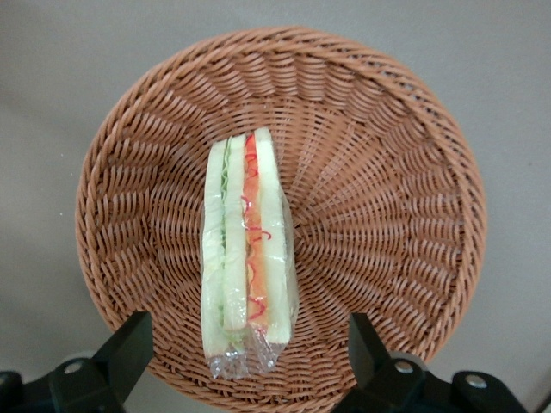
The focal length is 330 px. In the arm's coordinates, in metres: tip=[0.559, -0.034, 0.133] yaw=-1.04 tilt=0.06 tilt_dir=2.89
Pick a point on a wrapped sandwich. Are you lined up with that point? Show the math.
Wrapped sandwich: pixel (246, 250)
Spot straight below the gripper: (255, 305)
Error right in the picture ≈ -0.007 m
Error up in the picture ≈ 0.024 m
Picture right, in the arm's axes = (cos(yaw), sin(yaw)) = (cos(-1.04), sin(-1.04)) = (0.506, -0.862)
Picture up, in the arm's axes = (-sin(yaw), cos(yaw)) = (0.862, 0.506)
Move = error right × picture right + error up × picture up = -0.007 × (0.506, -0.862) + 0.024 × (0.862, 0.506) = (0.017, 0.018) m
New position = tip + move = (0.559, -0.034) + (0.017, 0.018) = (0.576, -0.016) m
Length of the move = √(0.017² + 0.018²) = 0.025 m
Lined up (within 0.02 m)? 0.025 ≥ 0.02, so no
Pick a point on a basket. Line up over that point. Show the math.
Basket: pixel (388, 171)
Spot straight below the gripper: (255, 305)
Error right in the picture ≈ 0.096 m
Error up in the picture ≈ 0.061 m
Picture right, in the arm's axes = (cos(yaw), sin(yaw)) = (cos(-1.04), sin(-1.04)) = (0.506, -0.862)
Picture up, in the arm's axes = (-sin(yaw), cos(yaw)) = (0.862, 0.506)
Move = error right × picture right + error up × picture up = 0.096 × (0.506, -0.862) + 0.061 × (0.862, 0.506) = (0.101, -0.052) m
New position = tip + move = (0.559, -0.034) + (0.101, -0.052) = (0.660, -0.086) m
Length of the move = √(0.101² + (-0.052)²) = 0.114 m
Already lined up (within 0.02 m)? 0.114 ≥ 0.02, so no
